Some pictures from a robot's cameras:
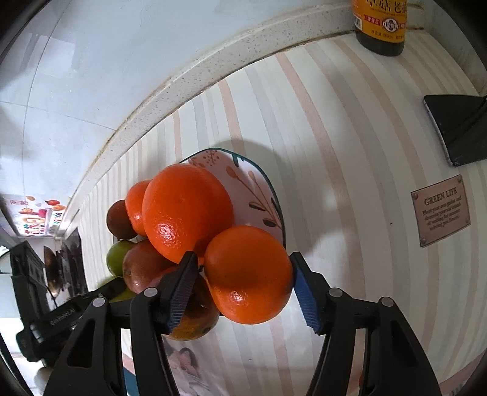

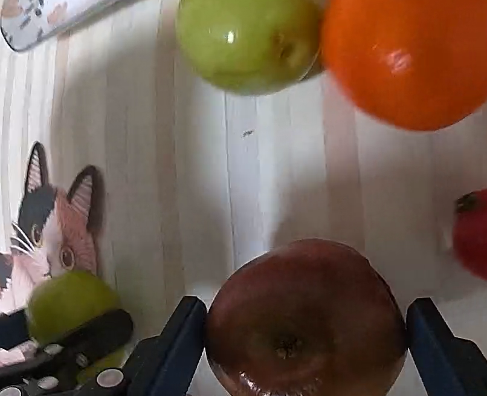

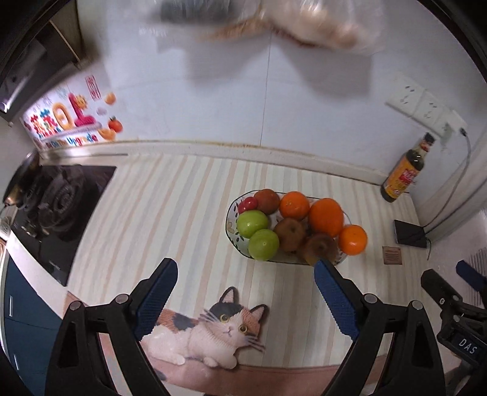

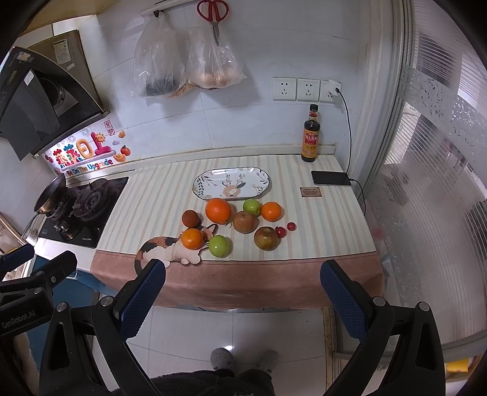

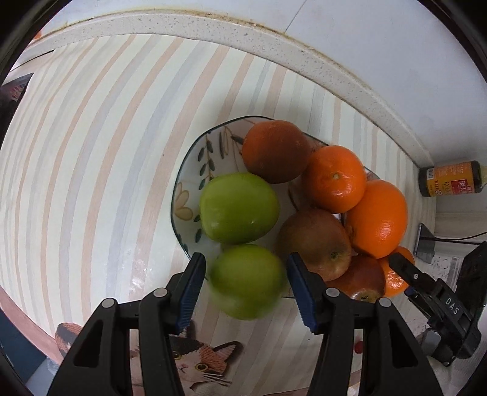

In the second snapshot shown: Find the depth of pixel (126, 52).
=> Approx. 19.1 cm
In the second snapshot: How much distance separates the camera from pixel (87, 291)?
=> Approx. 16.9 cm
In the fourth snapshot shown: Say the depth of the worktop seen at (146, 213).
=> Approx. 64.6 cm
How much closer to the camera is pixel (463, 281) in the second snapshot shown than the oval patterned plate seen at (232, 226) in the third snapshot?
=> 25.0 cm
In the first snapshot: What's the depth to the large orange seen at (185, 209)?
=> Approx. 12.0 cm
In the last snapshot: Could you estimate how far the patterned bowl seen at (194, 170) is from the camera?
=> Approx. 14.6 cm
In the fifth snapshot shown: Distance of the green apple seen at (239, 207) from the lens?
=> Approx. 11.7 cm
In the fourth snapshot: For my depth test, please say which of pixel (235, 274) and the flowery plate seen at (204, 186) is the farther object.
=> The flowery plate seen at (204, 186)
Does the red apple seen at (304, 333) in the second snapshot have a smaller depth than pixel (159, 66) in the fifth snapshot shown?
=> Yes
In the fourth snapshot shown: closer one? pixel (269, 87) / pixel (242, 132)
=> Pixel (269, 87)
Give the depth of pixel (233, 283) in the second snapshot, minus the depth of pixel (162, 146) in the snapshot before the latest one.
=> -66.1 cm
